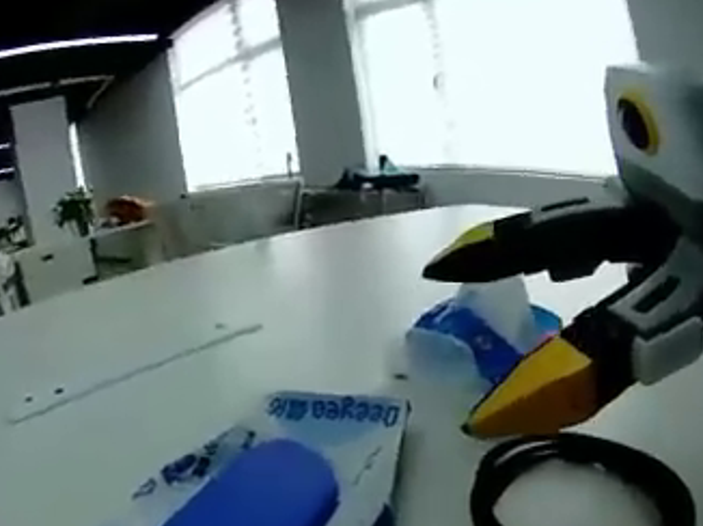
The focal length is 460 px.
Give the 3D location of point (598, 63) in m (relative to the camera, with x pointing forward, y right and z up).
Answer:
(1.792, 1.178, 1.013)

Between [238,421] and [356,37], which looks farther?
[356,37]

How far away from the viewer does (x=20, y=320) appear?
0.686 metres

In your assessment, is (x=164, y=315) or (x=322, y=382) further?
(x=164, y=315)

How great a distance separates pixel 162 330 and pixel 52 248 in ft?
9.070

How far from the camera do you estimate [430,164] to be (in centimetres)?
257.6

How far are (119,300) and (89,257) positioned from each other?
253.2cm

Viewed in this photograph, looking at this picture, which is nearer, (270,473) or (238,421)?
(270,473)

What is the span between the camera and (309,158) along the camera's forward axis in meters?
3.076

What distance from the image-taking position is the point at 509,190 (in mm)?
2232

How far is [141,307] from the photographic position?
65.7 centimetres

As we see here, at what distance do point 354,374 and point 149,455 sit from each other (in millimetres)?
182

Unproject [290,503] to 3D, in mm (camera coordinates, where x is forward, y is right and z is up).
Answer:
(193, -27, -113)

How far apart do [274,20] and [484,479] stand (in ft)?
11.608

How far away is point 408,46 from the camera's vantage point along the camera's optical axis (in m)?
2.482

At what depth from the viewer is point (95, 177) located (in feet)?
16.765

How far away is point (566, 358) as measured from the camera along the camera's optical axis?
140 millimetres

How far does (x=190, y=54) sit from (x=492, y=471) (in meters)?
4.481

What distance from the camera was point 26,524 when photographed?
0.184 m

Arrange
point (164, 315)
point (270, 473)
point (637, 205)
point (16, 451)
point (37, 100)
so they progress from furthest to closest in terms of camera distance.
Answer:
point (37, 100)
point (164, 315)
point (16, 451)
point (270, 473)
point (637, 205)

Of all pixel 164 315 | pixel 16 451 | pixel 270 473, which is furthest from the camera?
pixel 164 315

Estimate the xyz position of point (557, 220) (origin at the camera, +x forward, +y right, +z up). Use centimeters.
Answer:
(22.1, 10.7, 2.7)

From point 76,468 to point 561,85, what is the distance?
2350 mm
